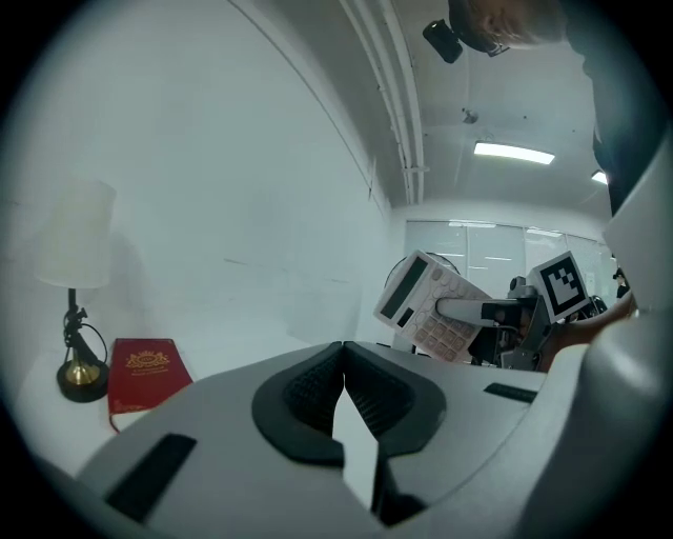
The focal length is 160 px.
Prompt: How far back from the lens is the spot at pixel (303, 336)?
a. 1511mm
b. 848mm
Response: b. 848mm

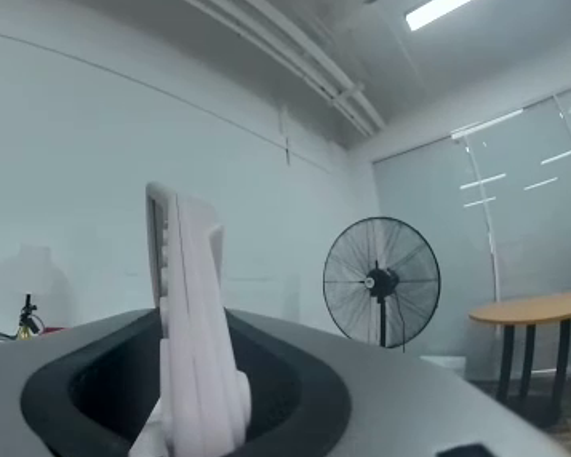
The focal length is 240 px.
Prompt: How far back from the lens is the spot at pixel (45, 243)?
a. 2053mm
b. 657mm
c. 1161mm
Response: b. 657mm

